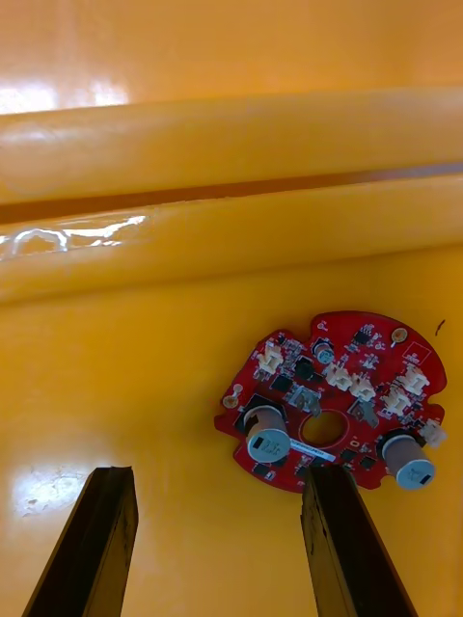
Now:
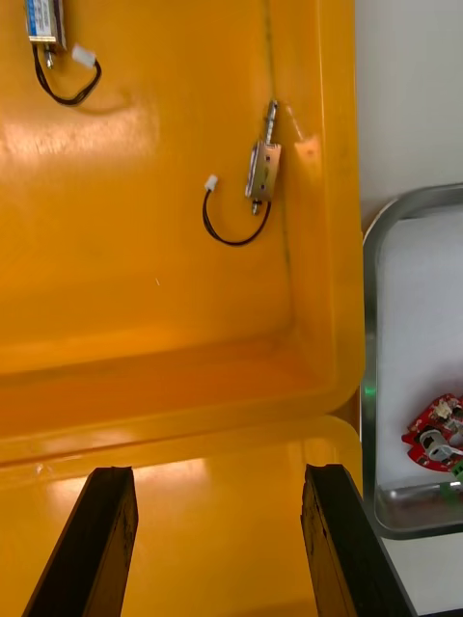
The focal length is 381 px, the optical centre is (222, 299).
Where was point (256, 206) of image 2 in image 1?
out of view
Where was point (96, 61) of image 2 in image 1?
out of view
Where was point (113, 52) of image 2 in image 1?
out of view
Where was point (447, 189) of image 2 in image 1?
out of view
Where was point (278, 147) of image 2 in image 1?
out of view
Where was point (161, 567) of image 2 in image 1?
[220, 570]
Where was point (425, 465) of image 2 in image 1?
out of view
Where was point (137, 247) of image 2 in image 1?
out of view
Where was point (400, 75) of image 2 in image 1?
out of view
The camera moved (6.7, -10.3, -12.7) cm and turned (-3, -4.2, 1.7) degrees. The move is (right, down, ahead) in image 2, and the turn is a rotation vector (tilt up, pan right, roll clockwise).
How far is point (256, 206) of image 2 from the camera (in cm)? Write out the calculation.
In image 1: out of view, so can't triangulate
Estimated depth ≈ 21.8 cm
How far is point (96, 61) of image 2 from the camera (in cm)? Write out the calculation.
In image 1: out of view, so can't triangulate
Estimated depth ≈ 20.0 cm
